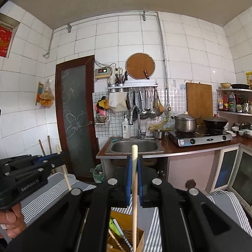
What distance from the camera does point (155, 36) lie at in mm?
1276

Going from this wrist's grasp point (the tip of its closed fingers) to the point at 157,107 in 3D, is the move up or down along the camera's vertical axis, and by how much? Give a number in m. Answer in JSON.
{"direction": "up", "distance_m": 0.256}

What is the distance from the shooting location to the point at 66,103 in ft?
5.10

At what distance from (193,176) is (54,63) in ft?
7.91

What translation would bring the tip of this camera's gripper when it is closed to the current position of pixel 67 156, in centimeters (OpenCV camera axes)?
(-10.7, 1.1, 4.7)

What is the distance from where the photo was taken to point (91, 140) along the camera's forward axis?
5.232ft

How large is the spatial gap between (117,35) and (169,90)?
1067mm

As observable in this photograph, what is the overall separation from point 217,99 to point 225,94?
15.2 centimetres

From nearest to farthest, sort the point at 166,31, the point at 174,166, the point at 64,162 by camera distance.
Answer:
1. the point at 64,162
2. the point at 174,166
3. the point at 166,31

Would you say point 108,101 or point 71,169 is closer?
point 108,101

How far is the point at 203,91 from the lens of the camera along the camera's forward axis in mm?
1325

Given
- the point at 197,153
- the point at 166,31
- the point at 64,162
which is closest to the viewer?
the point at 64,162

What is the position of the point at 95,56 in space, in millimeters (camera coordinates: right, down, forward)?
(-422, -945, 1387)

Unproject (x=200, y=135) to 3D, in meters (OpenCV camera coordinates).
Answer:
(0.760, 0.089, 1.042)

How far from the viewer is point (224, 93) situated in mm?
1240

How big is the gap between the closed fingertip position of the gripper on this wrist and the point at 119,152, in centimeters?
91.4

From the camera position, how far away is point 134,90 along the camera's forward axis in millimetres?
1359

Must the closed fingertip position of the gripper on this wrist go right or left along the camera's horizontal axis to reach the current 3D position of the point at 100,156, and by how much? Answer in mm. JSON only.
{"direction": "left", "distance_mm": 230}

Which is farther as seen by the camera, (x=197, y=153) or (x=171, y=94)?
(x=171, y=94)

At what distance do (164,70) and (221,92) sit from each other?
92.4 centimetres

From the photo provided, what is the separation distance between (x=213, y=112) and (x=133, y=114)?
1168mm

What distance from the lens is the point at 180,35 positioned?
1232 mm

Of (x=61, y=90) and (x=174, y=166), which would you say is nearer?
(x=174, y=166)

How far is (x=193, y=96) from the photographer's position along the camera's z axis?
1350mm

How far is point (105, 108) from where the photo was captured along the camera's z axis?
4.397ft

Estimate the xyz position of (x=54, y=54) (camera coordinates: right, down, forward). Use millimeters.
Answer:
(-1163, -1133, 1410)

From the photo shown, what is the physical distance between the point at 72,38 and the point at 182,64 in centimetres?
167.9
